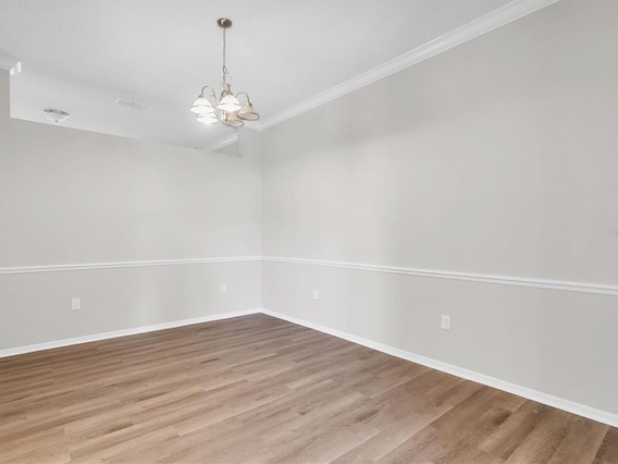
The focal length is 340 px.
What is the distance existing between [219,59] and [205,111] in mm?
855

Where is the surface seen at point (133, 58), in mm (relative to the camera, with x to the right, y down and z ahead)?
(-1647, -1624, 3129)

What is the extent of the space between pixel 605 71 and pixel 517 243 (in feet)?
3.92

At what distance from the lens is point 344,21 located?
105 inches

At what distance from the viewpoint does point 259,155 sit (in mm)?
5114

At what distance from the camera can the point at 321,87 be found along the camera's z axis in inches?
152

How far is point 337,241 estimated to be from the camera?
3958 mm

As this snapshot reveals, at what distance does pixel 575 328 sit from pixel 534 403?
59cm

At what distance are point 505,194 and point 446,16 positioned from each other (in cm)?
143

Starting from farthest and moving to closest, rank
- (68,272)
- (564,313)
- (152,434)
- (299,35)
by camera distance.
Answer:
(68,272), (299,35), (564,313), (152,434)

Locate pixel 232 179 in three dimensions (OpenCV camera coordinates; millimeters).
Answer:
(-1103, -756, 4833)

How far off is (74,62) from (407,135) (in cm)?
325

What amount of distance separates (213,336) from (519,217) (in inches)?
127

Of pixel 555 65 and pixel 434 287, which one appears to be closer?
pixel 555 65

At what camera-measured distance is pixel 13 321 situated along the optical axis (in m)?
3.22

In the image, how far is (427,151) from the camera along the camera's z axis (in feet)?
10.2

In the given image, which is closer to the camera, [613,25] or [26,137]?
[613,25]

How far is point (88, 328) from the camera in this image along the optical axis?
365cm

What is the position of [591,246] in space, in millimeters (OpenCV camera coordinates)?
(1806, 94, 2241)

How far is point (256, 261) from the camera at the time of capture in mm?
5078

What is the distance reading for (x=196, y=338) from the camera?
3.80 m

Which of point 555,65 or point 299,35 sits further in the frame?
point 299,35

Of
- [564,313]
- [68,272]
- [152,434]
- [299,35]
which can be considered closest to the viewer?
[152,434]
